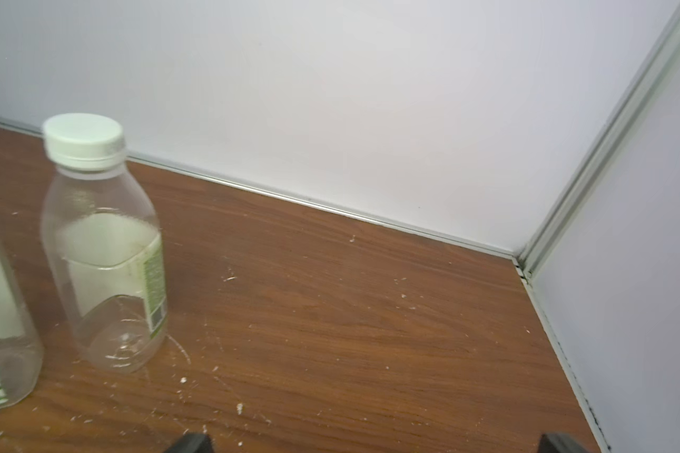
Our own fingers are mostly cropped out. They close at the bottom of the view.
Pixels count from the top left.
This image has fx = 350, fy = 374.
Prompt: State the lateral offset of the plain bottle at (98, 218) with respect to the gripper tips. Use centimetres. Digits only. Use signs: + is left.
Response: 17.9

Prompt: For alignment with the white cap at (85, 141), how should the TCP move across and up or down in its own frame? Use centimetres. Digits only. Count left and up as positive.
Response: 17.2, 4.7

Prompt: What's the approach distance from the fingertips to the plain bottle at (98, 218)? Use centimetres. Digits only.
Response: 15.8

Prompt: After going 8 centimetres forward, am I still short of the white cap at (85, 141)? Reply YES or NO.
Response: YES.

